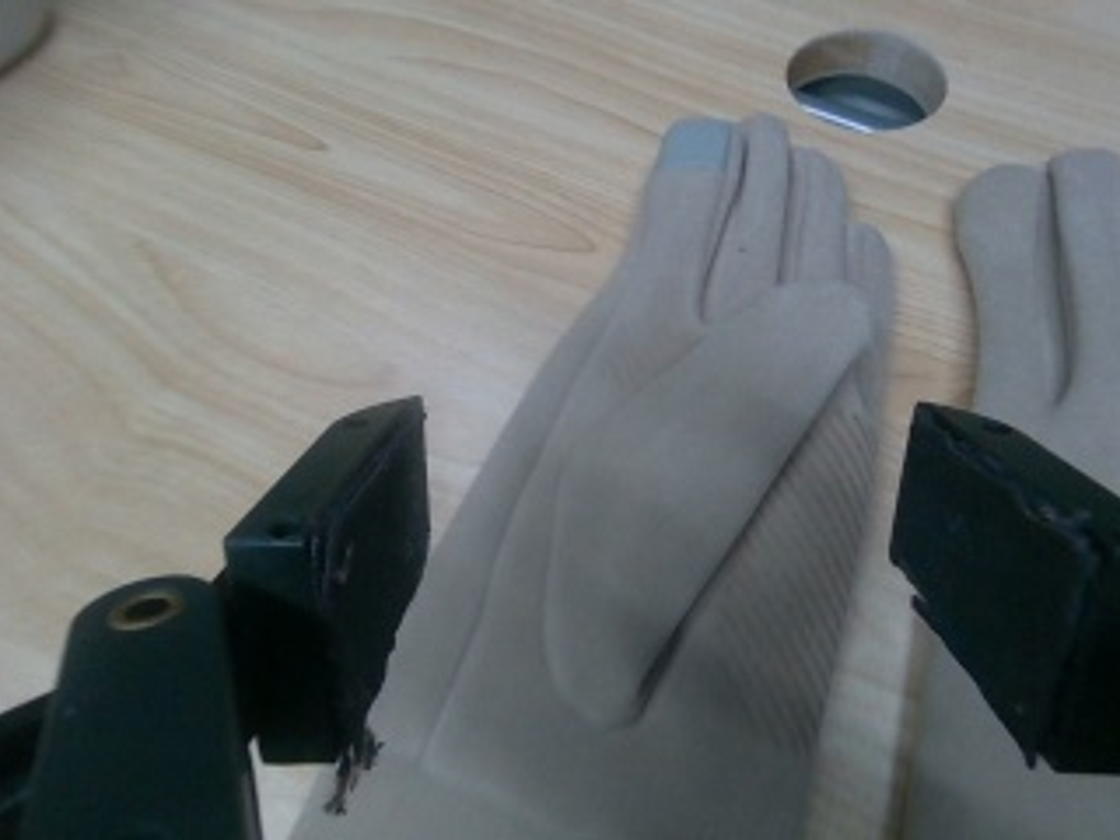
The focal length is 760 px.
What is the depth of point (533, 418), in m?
0.185
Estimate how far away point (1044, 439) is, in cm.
16.5
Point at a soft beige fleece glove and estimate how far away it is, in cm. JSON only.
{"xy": [600, 705], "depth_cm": 14.1}
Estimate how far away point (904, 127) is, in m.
0.229
